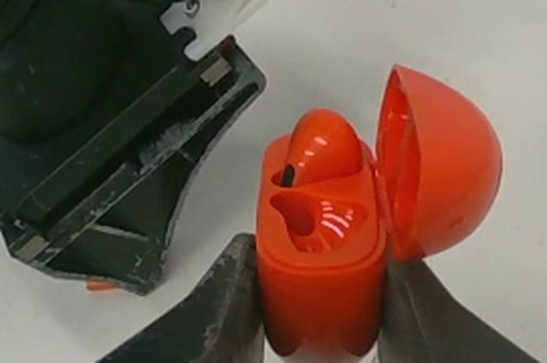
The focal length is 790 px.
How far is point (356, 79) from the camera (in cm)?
39.9
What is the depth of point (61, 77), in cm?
22.9
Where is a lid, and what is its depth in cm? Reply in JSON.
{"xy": [439, 154], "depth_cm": 11.6}
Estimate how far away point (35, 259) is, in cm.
25.5
